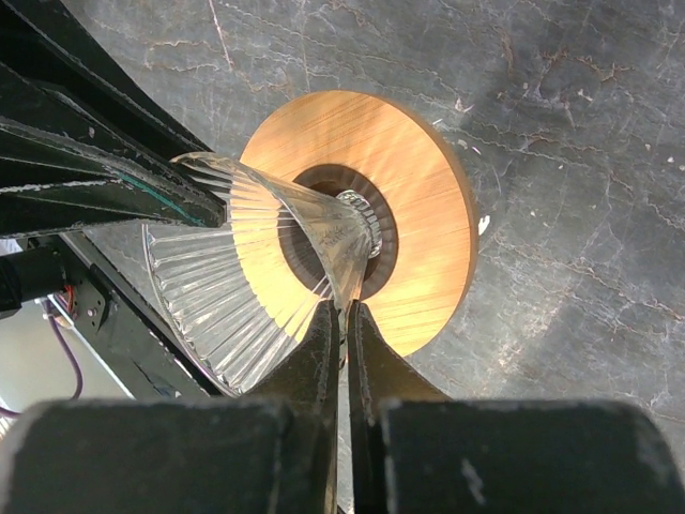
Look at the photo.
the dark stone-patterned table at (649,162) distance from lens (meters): 0.25
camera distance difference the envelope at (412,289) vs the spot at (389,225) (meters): Not in this picture
